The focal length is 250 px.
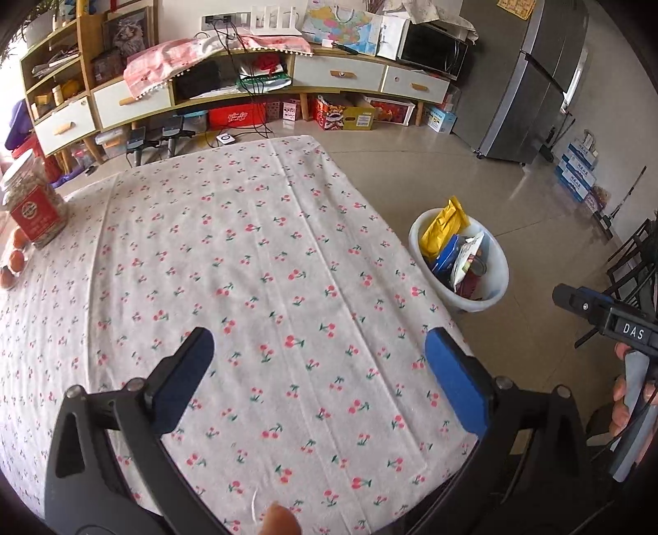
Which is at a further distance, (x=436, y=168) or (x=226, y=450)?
(x=436, y=168)

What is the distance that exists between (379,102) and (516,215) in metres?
0.976

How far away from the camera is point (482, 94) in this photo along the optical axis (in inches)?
42.17

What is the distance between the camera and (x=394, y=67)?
99.1 centimetres

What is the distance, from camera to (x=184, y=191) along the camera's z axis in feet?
1.095

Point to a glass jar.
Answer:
(35, 206)

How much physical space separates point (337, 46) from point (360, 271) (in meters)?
1.208

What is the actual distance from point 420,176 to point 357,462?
1.100m

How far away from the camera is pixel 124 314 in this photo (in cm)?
21.8

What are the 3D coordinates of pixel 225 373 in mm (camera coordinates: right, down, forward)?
(-86, 106, 205)

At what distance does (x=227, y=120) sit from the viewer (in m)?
1.047

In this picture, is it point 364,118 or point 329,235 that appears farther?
point 364,118

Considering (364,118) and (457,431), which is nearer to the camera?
(457,431)

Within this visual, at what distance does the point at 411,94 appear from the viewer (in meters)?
1.155

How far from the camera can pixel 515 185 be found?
4.027ft

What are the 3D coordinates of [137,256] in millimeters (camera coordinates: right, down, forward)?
(-230, -3, 262)

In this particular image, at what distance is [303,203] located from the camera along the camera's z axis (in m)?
0.342

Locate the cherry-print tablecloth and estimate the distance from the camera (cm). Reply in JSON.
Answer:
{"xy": [263, 255], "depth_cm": 28.6}

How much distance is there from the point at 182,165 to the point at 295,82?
888 mm
